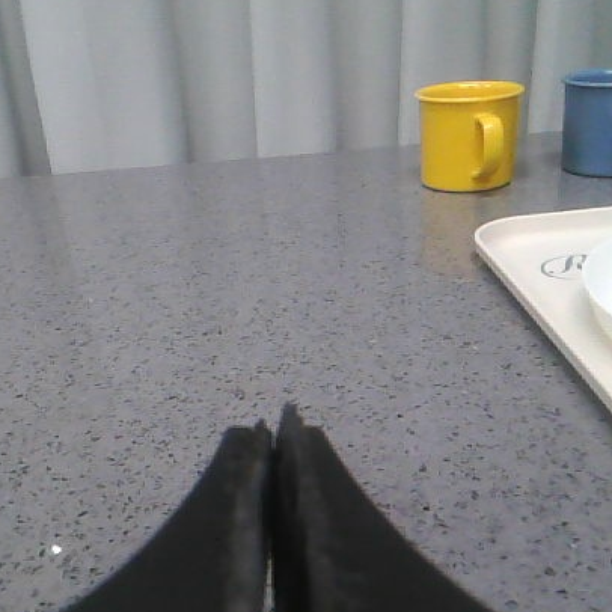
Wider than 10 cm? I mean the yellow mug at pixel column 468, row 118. No
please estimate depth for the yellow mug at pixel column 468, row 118 52.4 cm
